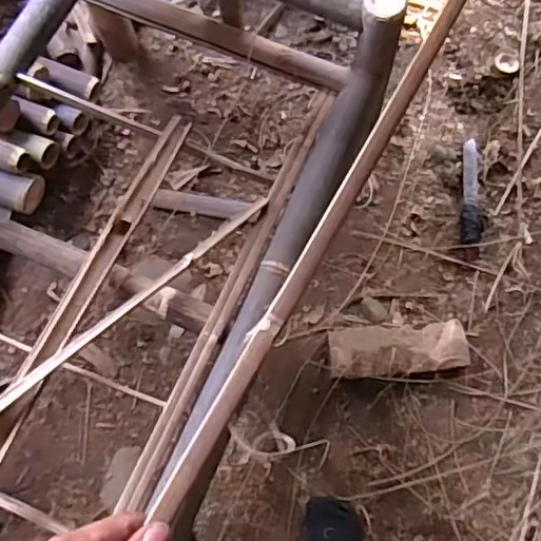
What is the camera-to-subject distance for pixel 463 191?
55.48 inches

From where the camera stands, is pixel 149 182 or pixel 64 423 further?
pixel 64 423

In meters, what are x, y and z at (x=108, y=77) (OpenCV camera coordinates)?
(-0.387, -0.465, 1.533)

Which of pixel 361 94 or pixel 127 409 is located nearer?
pixel 361 94

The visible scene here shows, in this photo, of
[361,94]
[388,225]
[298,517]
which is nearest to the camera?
[361,94]

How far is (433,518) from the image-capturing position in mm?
1257

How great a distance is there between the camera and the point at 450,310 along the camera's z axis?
1.355 metres

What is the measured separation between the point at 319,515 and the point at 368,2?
37.15 inches

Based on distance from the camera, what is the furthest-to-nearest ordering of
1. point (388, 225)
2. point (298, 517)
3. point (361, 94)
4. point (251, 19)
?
point (251, 19), point (388, 225), point (298, 517), point (361, 94)

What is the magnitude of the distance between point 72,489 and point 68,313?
46.5 centimetres

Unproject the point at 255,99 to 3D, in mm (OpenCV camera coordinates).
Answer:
(-35, -413, 1510)

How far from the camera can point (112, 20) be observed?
150.1cm

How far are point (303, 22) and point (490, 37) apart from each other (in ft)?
1.567

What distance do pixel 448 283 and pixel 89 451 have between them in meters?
0.816

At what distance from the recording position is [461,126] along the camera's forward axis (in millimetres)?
1448

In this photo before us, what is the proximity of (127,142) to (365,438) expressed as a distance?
0.846m

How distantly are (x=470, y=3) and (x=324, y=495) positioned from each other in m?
1.238

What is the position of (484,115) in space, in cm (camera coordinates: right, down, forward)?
(51.7, -37.4, 146.3)

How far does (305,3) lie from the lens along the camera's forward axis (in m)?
1.084

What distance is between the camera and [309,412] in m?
1.307

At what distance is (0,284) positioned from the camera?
1409mm

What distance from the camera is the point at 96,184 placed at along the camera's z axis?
1.465 meters

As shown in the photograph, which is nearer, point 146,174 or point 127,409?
point 146,174
